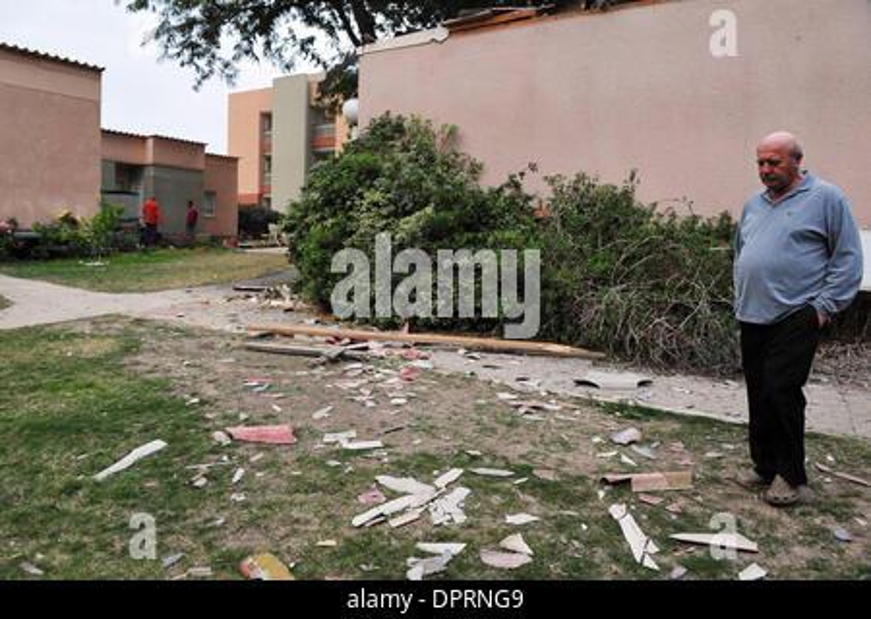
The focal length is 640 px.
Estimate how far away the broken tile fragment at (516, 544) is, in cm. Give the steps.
Opposite edges: (499, 544), (533, 552)
Actual size ~ 16.0 cm
Size in the image = sqrt((533 - 499)**2 + (552 - 544)**2) = 35 px
Depth = focal length * actual size / size in the image = 640 * 16.0 / 35 = 292.6 cm
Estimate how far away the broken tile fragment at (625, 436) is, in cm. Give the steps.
Opposite edges: (612, 440), (642, 432)
Actual size ~ 21.8 cm
Size in the image = sqrt((642 - 612)**2 + (440 - 432)**2) = 31 px
Depth = focal length * actual size / size in the image = 640 * 21.8 / 31 = 450.1 cm
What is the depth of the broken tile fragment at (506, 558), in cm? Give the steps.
Opposite edges: (479, 556), (531, 561)
Actual size ~ 23.1 cm
Size in the image = sqrt((531 - 479)**2 + (561 - 556)**2) = 52 px
Depth = focal length * actual size / size in the image = 640 * 23.1 / 52 = 284.3 cm
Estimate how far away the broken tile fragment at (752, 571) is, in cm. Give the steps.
Opposite edges: (738, 573), (767, 573)
Actual size ~ 12.8 cm
Size in the image = 767 - 738 = 29 px
Depth = focal length * actual size / size in the image = 640 * 12.8 / 29 = 282.5 cm
